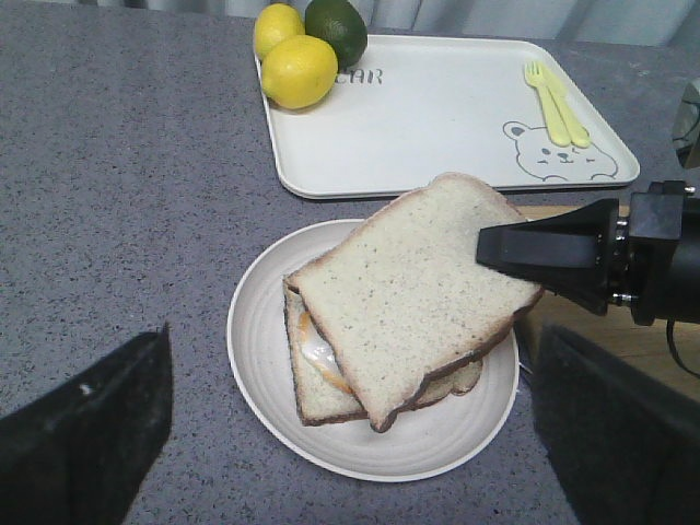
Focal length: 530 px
Estimate the distance between the camera and the spot at pixel (x=96, y=340).
(A) 1.40 m (B) 0.35 m (C) 0.89 m (D) 0.56 m
B
Assess if the spot at pixel (x=303, y=368) is at a larger distance from the camera than the spot at pixel (x=605, y=252).
(A) Yes (B) No
A
For this image, determine the depth of the spot at pixel (x=92, y=336).
(A) 0.16 m (B) 0.11 m (C) 0.35 m (D) 0.24 m
C
From where this photo was taken, how far away is the spot at pixel (x=388, y=41)?
(A) 1.03 m (B) 0.66 m (C) 0.42 m (D) 0.27 m
B
